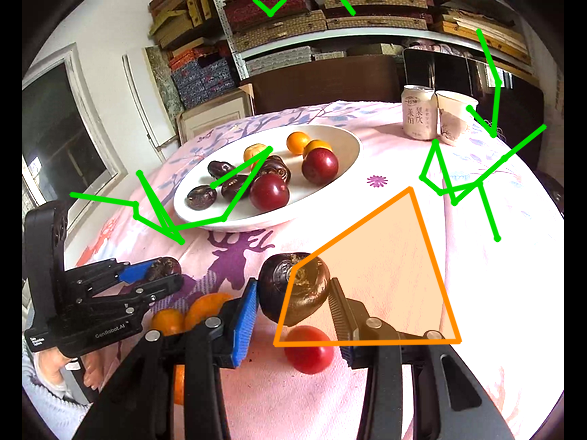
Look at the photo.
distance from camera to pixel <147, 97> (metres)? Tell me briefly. 0.96 m.
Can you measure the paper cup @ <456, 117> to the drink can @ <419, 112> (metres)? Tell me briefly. Approximately 0.06 m.
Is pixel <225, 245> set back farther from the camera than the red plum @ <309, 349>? Yep
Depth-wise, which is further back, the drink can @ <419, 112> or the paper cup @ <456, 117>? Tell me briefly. The more distant is the drink can.
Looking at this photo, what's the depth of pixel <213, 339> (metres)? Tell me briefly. 0.07 m from the camera.
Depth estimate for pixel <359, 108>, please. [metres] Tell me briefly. Somewhere near 0.42 m.
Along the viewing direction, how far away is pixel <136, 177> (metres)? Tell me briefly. 1.06 m.
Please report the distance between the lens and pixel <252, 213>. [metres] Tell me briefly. I'd estimate 0.22 m.
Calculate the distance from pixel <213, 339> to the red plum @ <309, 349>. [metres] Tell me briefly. That's roughly 0.05 m.
